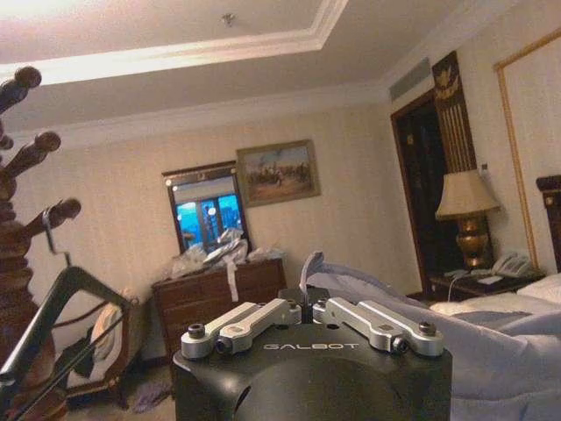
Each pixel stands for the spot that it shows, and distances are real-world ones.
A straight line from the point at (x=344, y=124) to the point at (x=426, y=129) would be 2.8ft long.
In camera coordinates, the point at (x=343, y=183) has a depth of 12.6ft.
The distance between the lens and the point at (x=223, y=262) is 10.3ft.
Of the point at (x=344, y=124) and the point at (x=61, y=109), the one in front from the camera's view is the point at (x=61, y=109).
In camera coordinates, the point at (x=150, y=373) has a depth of 10.6ft.
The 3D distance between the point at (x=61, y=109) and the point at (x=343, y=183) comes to 9.1ft.
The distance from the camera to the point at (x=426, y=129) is 11.5ft.
